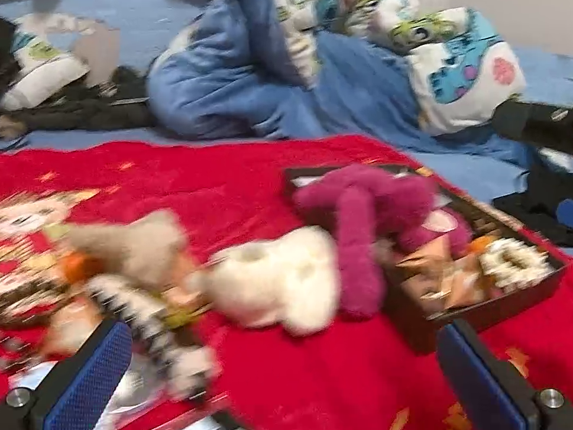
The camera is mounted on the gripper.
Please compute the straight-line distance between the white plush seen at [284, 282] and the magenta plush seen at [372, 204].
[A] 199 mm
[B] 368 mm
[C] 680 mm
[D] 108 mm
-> [D]
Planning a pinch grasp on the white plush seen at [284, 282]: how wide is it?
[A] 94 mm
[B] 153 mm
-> [A]
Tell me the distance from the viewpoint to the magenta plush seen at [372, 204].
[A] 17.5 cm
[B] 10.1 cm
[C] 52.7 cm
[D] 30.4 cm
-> [D]
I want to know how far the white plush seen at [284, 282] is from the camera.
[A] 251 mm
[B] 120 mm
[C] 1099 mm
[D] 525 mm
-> [A]
